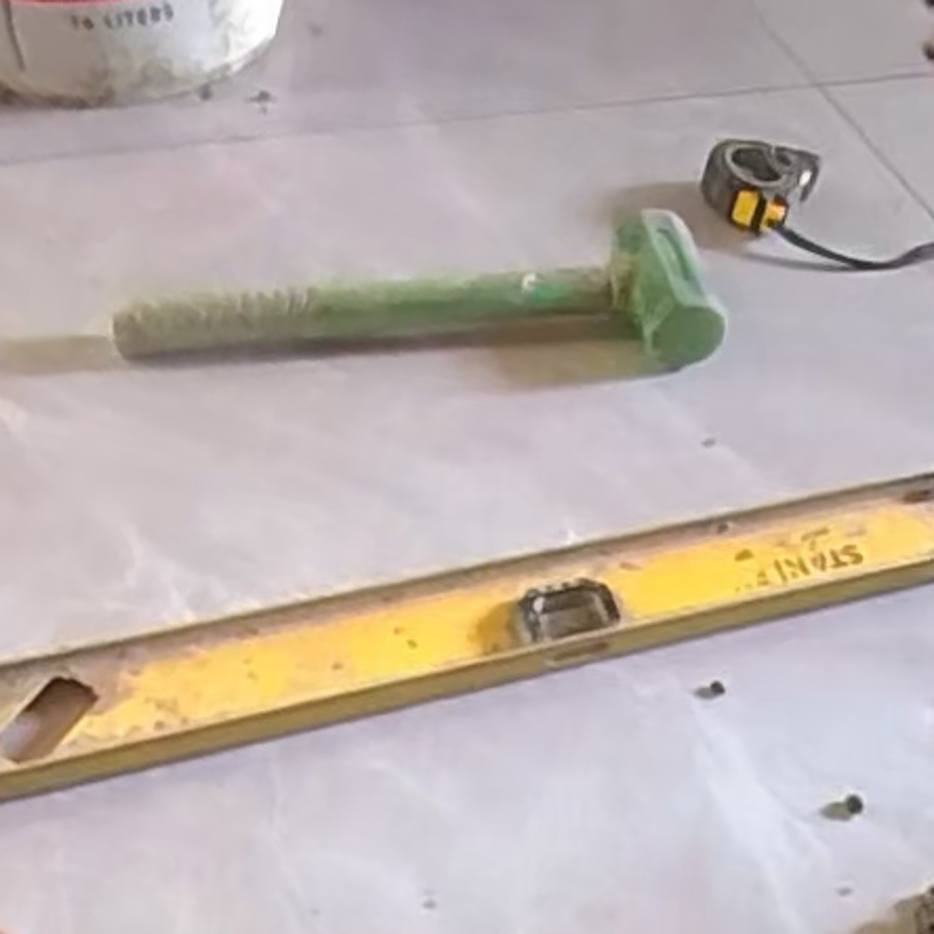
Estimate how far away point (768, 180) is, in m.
0.758
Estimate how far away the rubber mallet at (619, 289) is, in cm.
66.7
